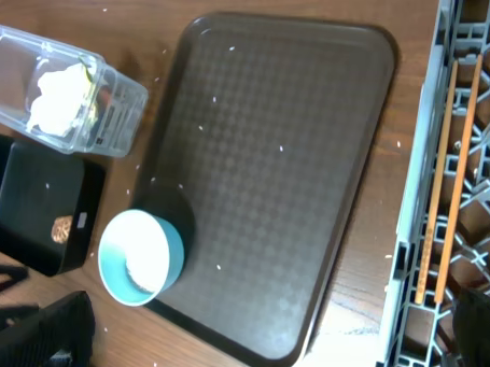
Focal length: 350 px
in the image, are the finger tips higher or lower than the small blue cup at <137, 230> The finger tips are lower in the image.
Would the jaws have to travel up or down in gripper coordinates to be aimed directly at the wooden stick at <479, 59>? Move up.
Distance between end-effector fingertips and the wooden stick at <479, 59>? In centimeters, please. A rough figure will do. 35 cm away.
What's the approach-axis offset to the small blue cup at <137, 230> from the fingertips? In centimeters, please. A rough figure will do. 33 cm forward.
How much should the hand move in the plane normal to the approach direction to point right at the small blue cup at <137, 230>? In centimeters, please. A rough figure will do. Move 19 cm left and 17 cm down.
